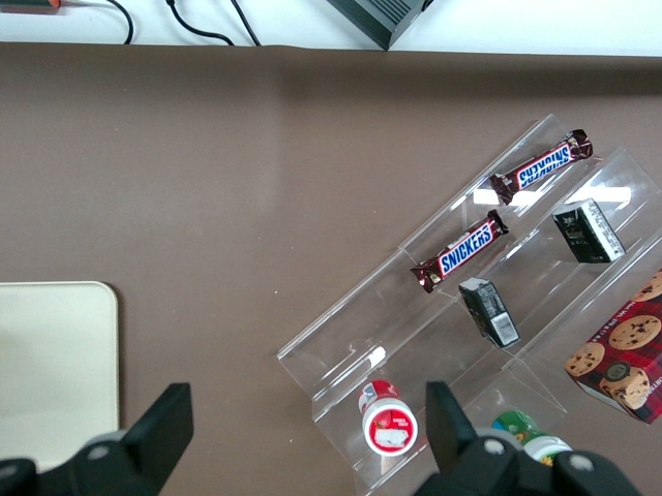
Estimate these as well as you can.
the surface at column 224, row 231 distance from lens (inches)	23
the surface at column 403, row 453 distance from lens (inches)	16
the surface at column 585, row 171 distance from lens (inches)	23
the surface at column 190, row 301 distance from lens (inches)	24
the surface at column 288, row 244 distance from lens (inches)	24
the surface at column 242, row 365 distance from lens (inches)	24
